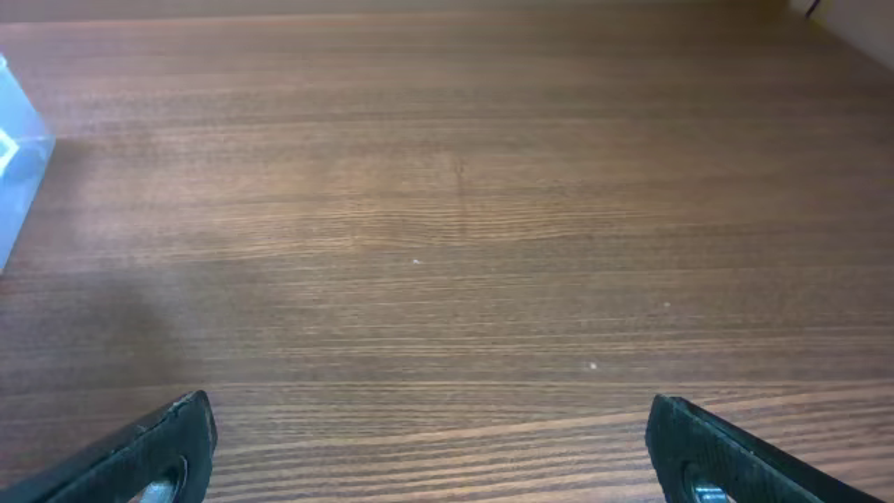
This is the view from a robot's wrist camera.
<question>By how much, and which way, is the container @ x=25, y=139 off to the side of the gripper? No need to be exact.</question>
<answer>32 cm to the left</answer>
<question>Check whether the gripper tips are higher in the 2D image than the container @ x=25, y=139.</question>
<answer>no</answer>
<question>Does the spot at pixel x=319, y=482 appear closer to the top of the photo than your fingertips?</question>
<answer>no</answer>
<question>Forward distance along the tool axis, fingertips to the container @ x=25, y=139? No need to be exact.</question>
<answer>approx. 27 cm</answer>
